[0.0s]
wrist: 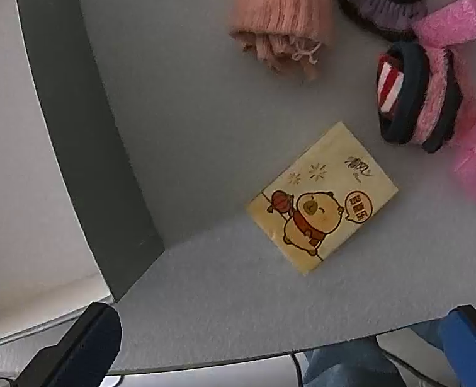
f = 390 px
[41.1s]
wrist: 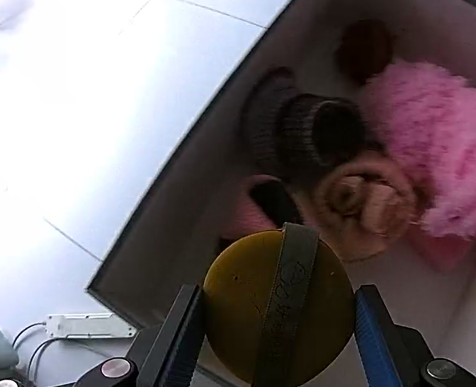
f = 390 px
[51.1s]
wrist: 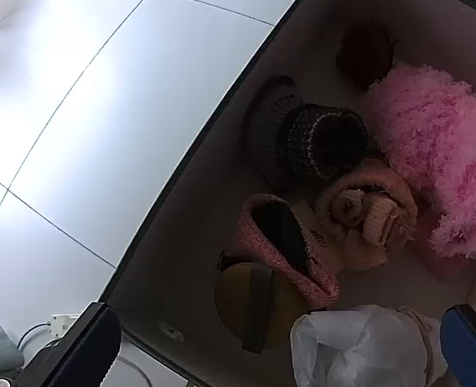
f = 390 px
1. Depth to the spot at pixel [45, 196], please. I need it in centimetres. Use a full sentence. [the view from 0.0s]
The estimated depth of the spot at pixel [45, 196] from the camera is 23.3 centimeters.
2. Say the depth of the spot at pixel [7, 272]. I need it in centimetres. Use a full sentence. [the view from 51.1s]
Seen from the camera, the spot at pixel [7, 272] lies at a depth of 85.5 centimeters.
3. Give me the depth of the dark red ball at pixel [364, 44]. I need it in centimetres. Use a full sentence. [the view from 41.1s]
The camera depth at the dark red ball at pixel [364, 44] is 27.0 centimeters.
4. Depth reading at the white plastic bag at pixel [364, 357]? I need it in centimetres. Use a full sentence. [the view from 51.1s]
The camera is separated from the white plastic bag at pixel [364, 357] by 16.1 centimeters.
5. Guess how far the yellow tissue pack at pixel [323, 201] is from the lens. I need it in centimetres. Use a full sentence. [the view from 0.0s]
The estimated depth of the yellow tissue pack at pixel [323, 201] from the camera is 21.2 centimeters.
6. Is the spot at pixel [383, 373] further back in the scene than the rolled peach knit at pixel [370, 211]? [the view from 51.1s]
no
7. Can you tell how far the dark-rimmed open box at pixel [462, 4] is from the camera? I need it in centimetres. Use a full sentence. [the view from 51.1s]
Measured from the camera, the dark-rimmed open box at pixel [462, 4] is 20.7 centimeters away.
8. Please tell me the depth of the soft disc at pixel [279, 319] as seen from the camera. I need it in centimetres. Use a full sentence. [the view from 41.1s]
The distance between the lens and the soft disc at pixel [279, 319] is 10.6 centimeters.
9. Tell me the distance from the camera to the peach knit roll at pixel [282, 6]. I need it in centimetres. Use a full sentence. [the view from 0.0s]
The peach knit roll at pixel [282, 6] has a depth from the camera of 17.5 centimeters.
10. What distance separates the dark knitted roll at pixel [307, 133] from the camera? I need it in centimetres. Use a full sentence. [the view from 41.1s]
From the lens, the dark knitted roll at pixel [307, 133] is about 20.8 centimeters away.
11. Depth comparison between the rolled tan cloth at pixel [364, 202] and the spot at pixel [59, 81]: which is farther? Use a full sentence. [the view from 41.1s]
Out of the rolled tan cloth at pixel [364, 202] and the spot at pixel [59, 81], the one further from the camera is the spot at pixel [59, 81].
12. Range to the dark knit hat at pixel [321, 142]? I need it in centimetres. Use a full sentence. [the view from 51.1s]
In camera coordinates, the dark knit hat at pixel [321, 142] has a depth of 21.1 centimeters.
